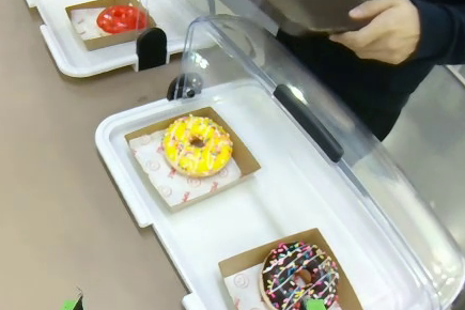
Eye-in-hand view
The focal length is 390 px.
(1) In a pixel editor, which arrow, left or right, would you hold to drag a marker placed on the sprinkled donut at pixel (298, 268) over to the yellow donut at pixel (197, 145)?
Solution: left
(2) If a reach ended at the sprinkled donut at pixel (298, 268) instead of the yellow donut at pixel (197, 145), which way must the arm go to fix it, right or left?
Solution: left
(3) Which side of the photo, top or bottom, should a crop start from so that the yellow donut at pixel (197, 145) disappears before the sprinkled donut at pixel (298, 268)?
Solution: top
